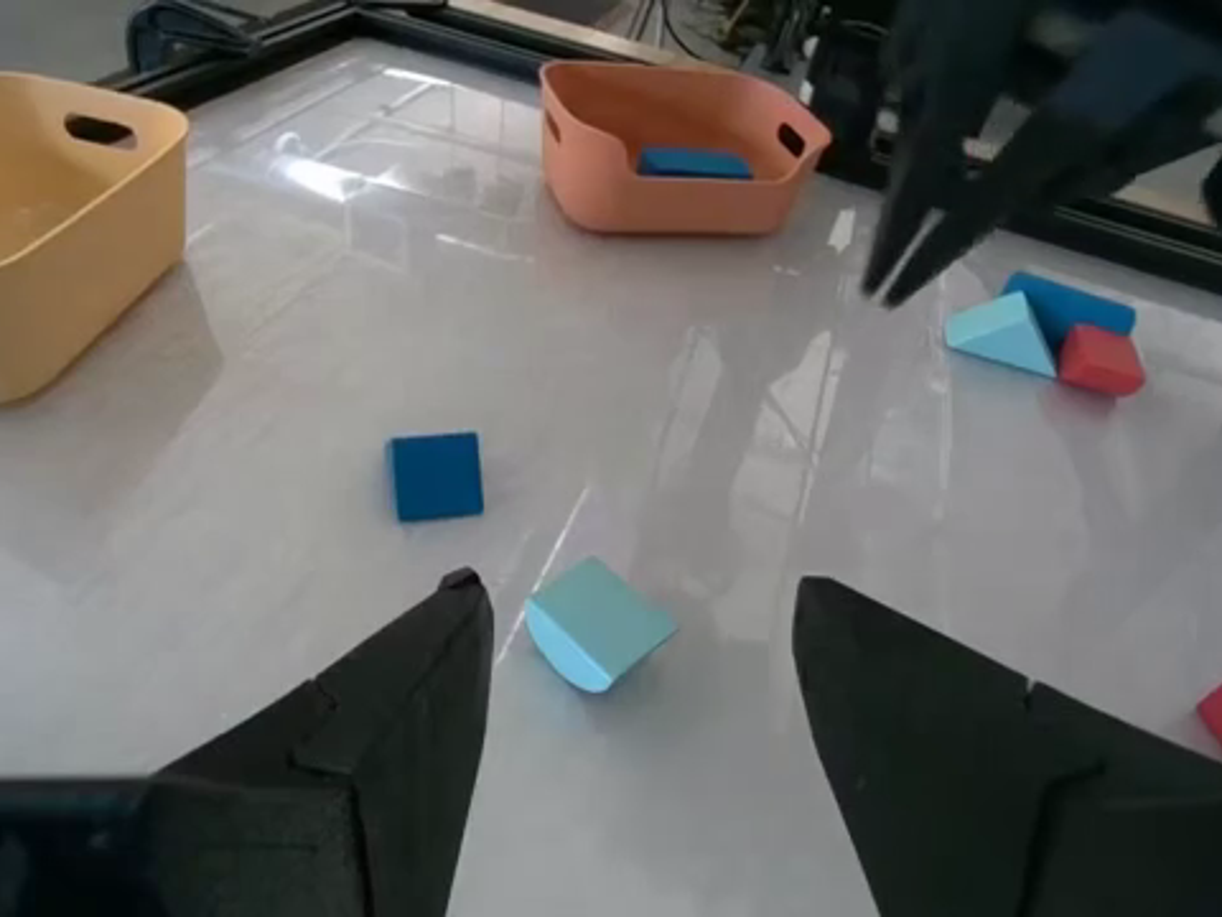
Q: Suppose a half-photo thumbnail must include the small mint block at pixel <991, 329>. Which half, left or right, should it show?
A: right
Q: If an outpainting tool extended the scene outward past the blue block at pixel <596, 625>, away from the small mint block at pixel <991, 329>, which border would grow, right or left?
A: left
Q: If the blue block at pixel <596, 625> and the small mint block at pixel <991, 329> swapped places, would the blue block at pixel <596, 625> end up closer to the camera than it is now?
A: no
